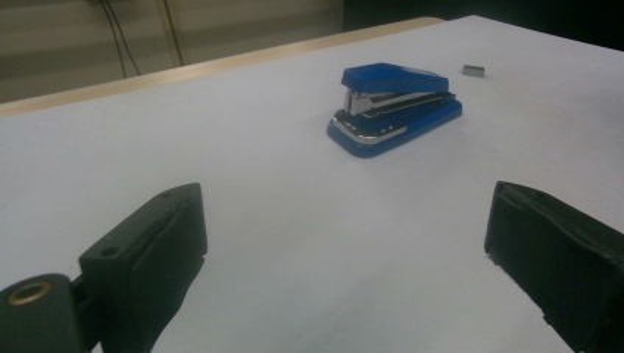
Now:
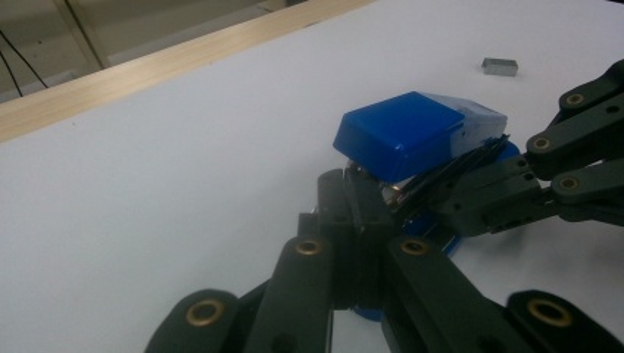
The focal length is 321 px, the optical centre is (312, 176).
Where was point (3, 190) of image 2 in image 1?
[178, 99]
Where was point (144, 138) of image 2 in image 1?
[247, 86]
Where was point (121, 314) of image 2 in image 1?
[238, 144]
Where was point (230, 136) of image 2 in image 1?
[295, 89]
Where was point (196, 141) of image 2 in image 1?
[276, 90]
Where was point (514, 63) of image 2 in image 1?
[482, 69]
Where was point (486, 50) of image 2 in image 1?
[470, 63]
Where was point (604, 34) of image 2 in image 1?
[561, 60]
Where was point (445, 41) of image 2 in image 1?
[443, 56]
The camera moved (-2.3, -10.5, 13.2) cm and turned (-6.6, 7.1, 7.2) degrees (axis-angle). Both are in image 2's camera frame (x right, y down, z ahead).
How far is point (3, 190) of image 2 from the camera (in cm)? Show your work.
Match in image 1: (178, 99)
Lens distortion: small
Without the rotation = (178, 99) rotated by (6.6, -7.1, -7.2) degrees = (111, 74)
Shift in y = 74 - 190 = -116 px
Pixels from centre = 74 - 176 = -102 px
Depth = (focal length * move down - pixels from centre * move ahead) / shift = (321 * (-10.5) - (-102) * 13.2) / (-116) = (-3370.5 - (-1346.4)) / (-116) = -2024.1 / (-116) = 17.4 cm
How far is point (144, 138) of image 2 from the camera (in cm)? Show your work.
Match in image 1: (247, 86)
Lens distortion: small
Without the rotation = (247, 86) rotated by (6.6, -7.1, -7.2) degrees = (187, 53)
Shift in y = 53 - 138 = -85 px
Pixels from centre = 53 - 176 = -123 px
Depth = (focal length * move down - pixels from centre * move ahead) / shift = (321 * (-10.5) - (-123) * 13.2) / (-85) = (-3370.5 - (-1623.6)) / (-85) = -1746.9 / (-85) = 20.6 cm
